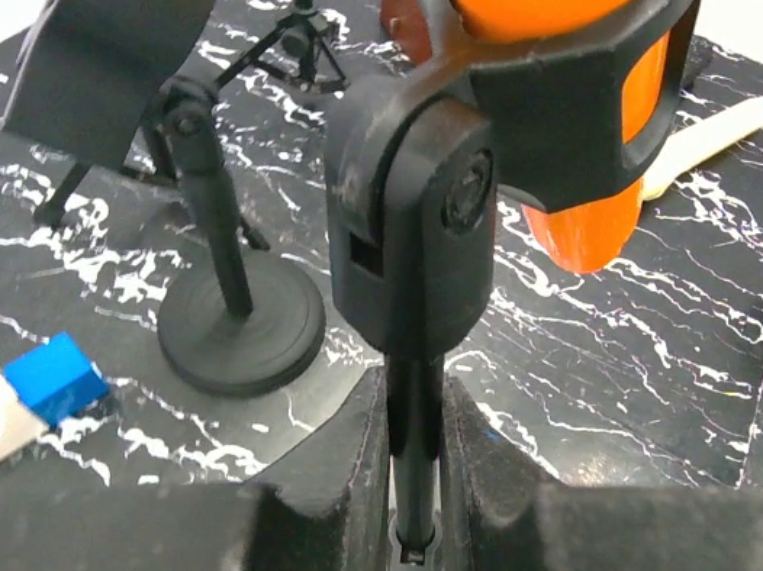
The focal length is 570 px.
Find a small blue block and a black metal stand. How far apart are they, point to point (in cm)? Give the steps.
Small blue block: at (54, 380), depth ≈ 32.2 cm
Black metal stand: at (303, 32), depth ≈ 44.2 cm
Offset across the image ≈ 28.4 cm
Depth offset = 44.2 − 32.2 = 12.0 cm
Distance = √(offset across the image² + depth offset²) = √(28.4² + 12.0²) = 30.8 cm
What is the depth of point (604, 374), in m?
0.409
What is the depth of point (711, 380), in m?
0.420
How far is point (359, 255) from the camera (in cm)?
8.4
